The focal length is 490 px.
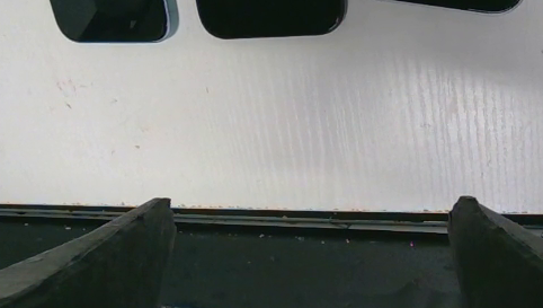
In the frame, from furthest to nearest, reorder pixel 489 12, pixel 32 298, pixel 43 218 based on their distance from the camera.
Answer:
pixel 43 218, pixel 489 12, pixel 32 298

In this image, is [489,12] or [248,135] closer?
[489,12]

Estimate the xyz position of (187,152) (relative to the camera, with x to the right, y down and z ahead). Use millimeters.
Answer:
(-47, -1, 284)

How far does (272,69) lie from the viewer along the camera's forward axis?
0.240m

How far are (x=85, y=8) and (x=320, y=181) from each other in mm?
152

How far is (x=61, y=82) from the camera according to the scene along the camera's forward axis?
0.296 meters

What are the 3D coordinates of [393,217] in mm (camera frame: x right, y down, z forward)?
(65, 33, 254)

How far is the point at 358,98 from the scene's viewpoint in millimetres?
229

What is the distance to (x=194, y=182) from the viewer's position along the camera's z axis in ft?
0.958

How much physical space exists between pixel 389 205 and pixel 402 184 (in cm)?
1.5

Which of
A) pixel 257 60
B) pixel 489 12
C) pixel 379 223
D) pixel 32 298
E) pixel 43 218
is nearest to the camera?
pixel 32 298

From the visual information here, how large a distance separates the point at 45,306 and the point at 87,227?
0.280 metres

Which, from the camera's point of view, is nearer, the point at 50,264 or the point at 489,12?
the point at 50,264

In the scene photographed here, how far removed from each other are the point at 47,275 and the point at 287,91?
0.539 ft

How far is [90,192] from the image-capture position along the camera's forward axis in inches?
12.99

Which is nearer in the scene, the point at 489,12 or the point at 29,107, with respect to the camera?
the point at 489,12

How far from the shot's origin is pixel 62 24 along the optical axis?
0.271 meters

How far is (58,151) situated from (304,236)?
0.554 feet

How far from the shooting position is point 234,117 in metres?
0.261

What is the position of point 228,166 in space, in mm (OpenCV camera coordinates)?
(-24, 7, 277)

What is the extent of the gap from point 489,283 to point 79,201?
0.948ft

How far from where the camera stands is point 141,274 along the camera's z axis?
12.2 centimetres

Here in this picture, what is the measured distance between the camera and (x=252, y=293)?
0.315 metres
